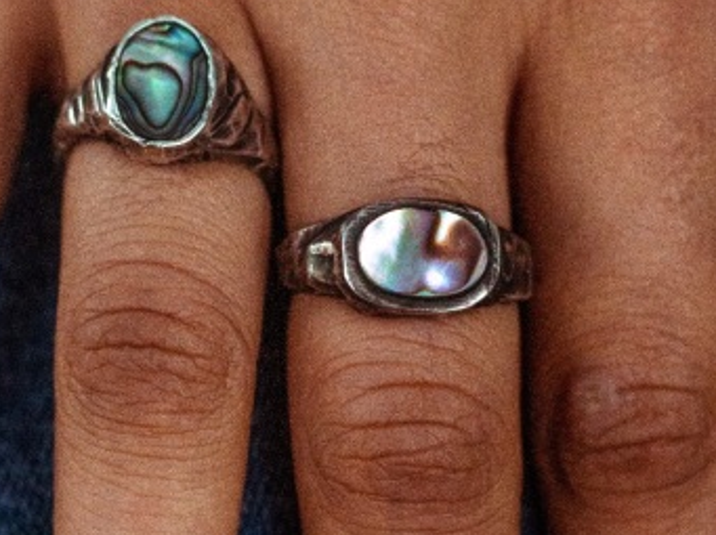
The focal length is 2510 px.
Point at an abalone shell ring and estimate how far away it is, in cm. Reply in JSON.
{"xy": [408, 259], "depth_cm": 21.1}
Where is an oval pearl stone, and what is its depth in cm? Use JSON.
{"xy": [423, 252], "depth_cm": 21.1}
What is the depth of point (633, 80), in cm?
22.2
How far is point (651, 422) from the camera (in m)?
0.216
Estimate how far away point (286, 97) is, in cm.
21.9
